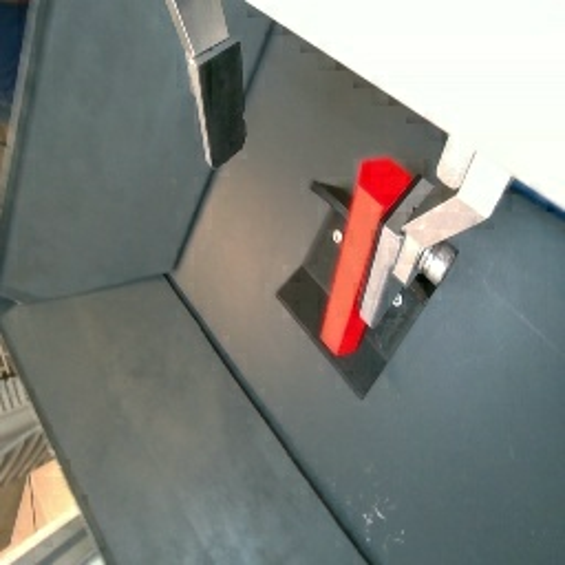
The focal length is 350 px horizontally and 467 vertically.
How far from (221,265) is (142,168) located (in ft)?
0.440

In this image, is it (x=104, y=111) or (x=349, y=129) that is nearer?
(x=349, y=129)

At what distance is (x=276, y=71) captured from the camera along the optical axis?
0.387 m

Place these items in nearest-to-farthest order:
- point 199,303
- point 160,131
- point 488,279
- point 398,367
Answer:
point 488,279, point 398,367, point 160,131, point 199,303

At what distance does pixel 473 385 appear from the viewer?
0.314 meters

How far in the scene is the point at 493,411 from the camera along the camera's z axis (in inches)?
12.09

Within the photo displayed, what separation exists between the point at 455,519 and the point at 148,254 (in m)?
0.431

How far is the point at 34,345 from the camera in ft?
1.523

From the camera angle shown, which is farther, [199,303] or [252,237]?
[199,303]

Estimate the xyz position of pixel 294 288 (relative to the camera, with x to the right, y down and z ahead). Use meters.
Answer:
(0.020, 0.005, 0.372)

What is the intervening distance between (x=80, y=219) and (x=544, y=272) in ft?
1.667

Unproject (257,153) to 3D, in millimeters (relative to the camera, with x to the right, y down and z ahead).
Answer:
(-22, -115, 410)

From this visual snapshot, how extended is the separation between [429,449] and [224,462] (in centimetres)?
22.8

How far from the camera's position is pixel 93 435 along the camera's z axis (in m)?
0.421

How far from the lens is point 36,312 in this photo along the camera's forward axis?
48.3 cm

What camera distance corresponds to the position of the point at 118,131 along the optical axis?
40.8cm

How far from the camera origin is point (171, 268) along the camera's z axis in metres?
0.489

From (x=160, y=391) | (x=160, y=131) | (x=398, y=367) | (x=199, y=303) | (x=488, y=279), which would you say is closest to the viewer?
(x=488, y=279)

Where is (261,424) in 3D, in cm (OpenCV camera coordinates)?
(-1.8, 13.2, 42.4)

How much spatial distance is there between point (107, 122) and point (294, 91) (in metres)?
0.222

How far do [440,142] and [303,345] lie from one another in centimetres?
21.1

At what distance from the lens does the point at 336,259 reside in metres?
0.363
